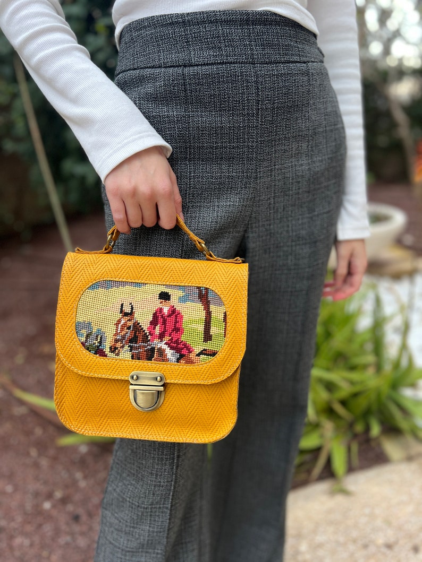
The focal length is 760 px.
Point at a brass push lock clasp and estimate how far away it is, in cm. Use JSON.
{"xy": [146, 390], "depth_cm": 74.9}
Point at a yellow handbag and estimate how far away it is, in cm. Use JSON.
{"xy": [151, 344], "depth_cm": 75.1}
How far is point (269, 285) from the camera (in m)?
0.90
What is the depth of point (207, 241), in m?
0.80
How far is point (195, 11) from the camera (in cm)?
76.7
